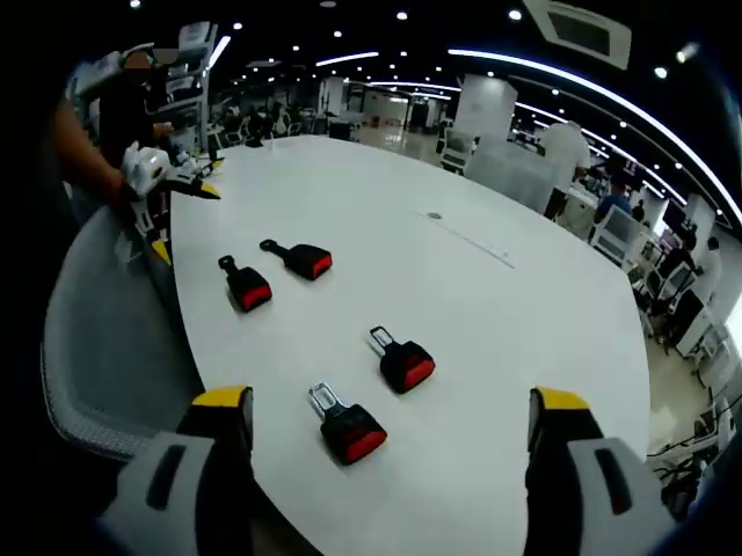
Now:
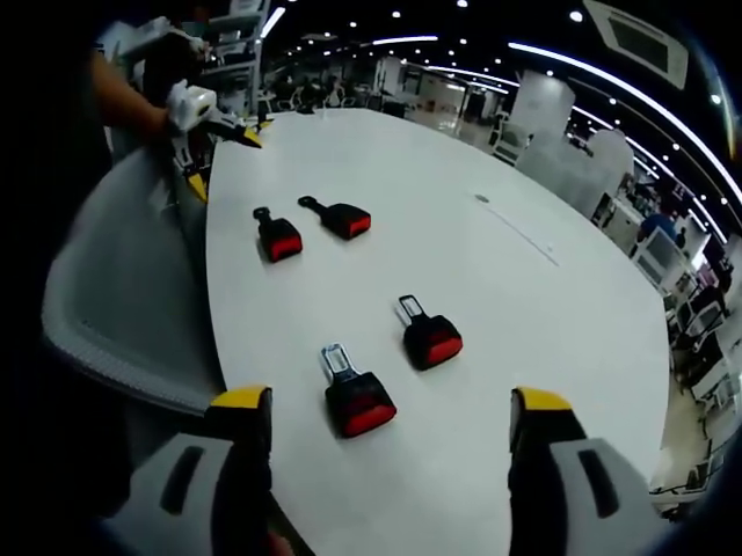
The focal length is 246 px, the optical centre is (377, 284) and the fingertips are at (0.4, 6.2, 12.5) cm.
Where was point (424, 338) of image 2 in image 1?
[400, 365]
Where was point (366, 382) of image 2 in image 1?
[355, 413]
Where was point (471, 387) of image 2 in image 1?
[451, 402]
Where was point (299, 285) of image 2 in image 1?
[274, 331]
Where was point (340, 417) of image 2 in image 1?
[338, 448]
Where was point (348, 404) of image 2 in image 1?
[343, 435]
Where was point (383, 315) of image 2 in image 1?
[357, 349]
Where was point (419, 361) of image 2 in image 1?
[398, 386]
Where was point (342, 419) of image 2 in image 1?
[340, 449]
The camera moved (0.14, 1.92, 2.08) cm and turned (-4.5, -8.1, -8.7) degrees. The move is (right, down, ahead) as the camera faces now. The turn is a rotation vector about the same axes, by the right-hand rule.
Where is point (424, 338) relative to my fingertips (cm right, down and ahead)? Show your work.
In image 1: (400, 365)
Lens distortion: too large to triangulate
Estimated depth ≈ 23.0 cm
Right of the camera ≈ 4.6 cm
Down from the camera ≈ 5.2 cm
From the fingertips = (right, down, depth) − fingertips = (4.6, 5.2, 23.0) − (0.4, 6.2, 12.5) = (4.2, -1.0, 10.5) cm
Is that point where the fingertips would close? no
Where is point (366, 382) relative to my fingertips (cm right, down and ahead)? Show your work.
In image 1: (355, 413)
Lens distortion: small
With the camera's turn undone = (355, 413) rotated by (4.5, 8.1, 8.7) degrees = (373, 386)
Shift in x = 373 − 366 = 7 px, too small to triangulate
Estimated depth ≈ 19.8 cm
Right of the camera ≈ -0.9 cm
Down from the camera ≈ 8.4 cm
From the fingertips = (right, down, depth) − fingertips = (-0.9, 8.4, 19.8) − (0.4, 6.2, 12.5) = (-1.3, 2.2, 7.3) cm
Is that point where the fingertips would close? no
